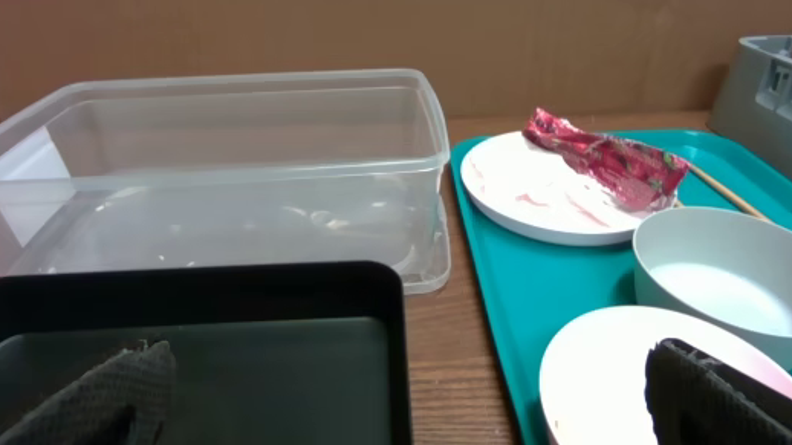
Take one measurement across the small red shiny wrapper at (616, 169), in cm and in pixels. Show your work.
Physical size: about 13.0 cm
Edges: (523, 134), (675, 191)
Size in the image = sqrt((675 - 523)^2 + (191 - 134)^2) = 162 px
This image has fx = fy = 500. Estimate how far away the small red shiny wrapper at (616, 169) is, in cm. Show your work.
Distance = focal length * physical size / size in the image = 500 * 13.0 / 162 = 40.1 cm
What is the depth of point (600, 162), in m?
0.42
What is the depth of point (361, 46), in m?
0.58
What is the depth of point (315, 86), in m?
0.45
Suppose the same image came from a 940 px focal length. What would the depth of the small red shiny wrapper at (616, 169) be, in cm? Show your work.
Distance = focal length * physical size / size in the image = 940 * 13.0 / 162 = 75.4 cm
